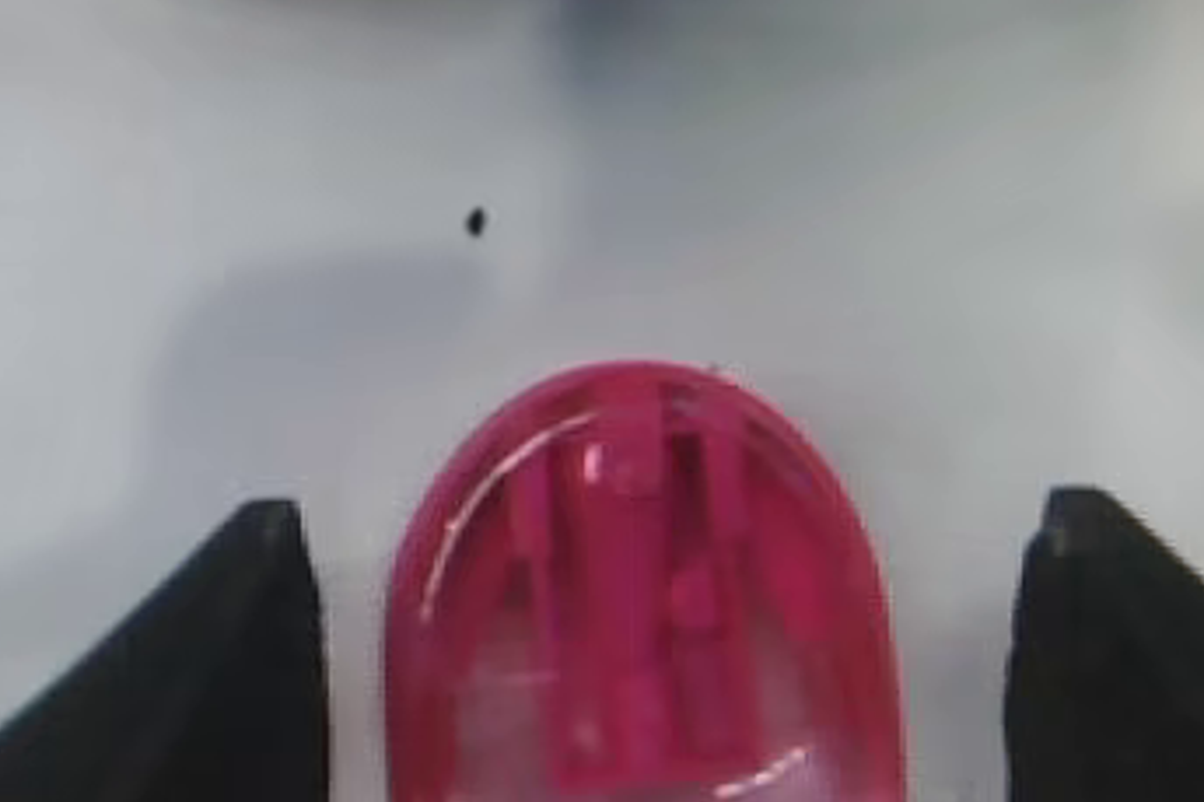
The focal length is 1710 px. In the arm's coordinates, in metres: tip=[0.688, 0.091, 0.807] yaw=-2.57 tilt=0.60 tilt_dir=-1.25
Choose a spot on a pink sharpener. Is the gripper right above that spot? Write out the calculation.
Pink sharpener: pixel (642, 663)
Where the gripper would land: (648, 538)
Offset right in the picture ≈ -0.001 m
Offset up in the picture ≈ -0.009 m
Picture right, in the arm's axes = (cos(yaw), sin(yaw)) = (cos(-2.57), sin(-2.57)) = (-0.841, -0.541)
Picture up, in the arm's axes = (-sin(yaw), cos(yaw)) = (0.541, -0.841)
Move = offset right · picture right + offset up · picture up = -0.001 · (-0.841, -0.541) + (-0.009) · (0.541, -0.841) = (-0.004, 0.008) m
New position = tip + move = (0.688, 0.091) + (-0.004, 0.008) = (0.684, 0.099) m
Length of the move = √((-0.004)² + 0.008²) = 0.009 m
Lined up (within 0.02 m)? 0.009 < 0.02, so yes
